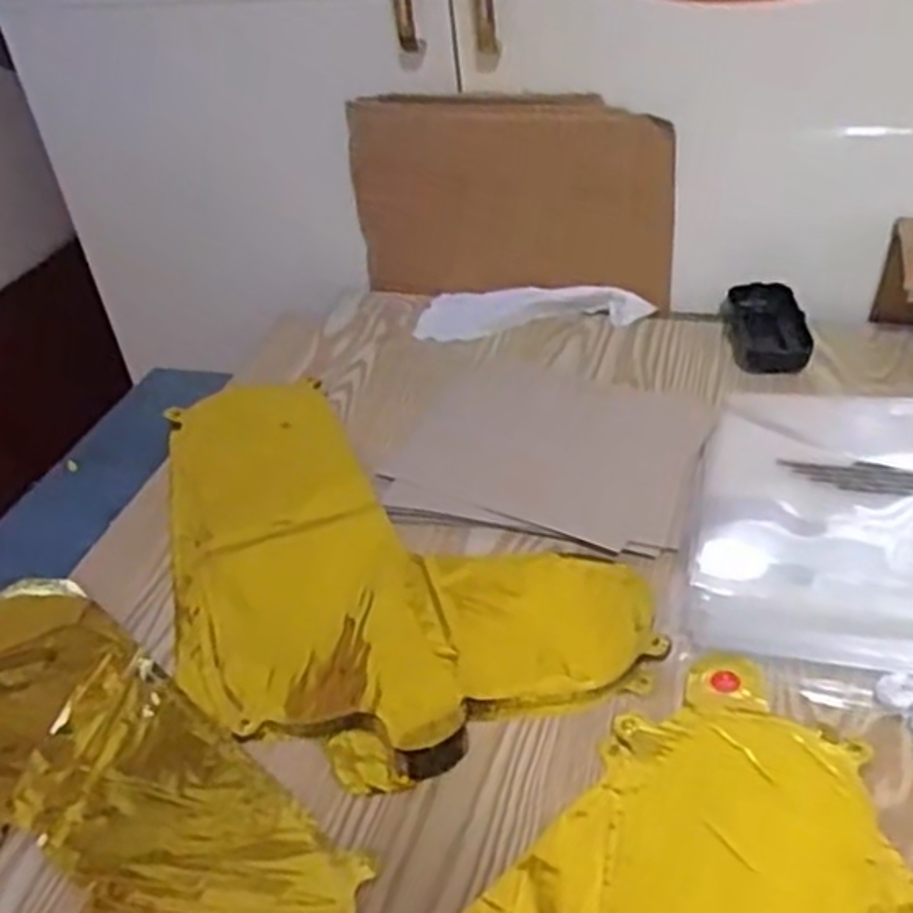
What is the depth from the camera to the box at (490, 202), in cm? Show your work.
Edges: (352, 186), (674, 206)
Actual size across the line of sight ≈ 27.6 cm
Size in pixels = √((674 − 352)² + (206 − 186)²) = 323 px
Focal length ≈ 960 px
Depth = focal length × actual size ÷ size in pixels = 960 × 27.6 ÷ 323 = 82.0 cm
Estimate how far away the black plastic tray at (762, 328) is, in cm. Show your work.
Edges: (725, 331), (810, 331)
Actual size across the line of sight ≈ 6.7 cm
Size in pixels = 810 − 725 = 85 px
Depth = focal length × actual size ÷ size in pixels = 960 × 6.7 ÷ 85 = 75.7 cm
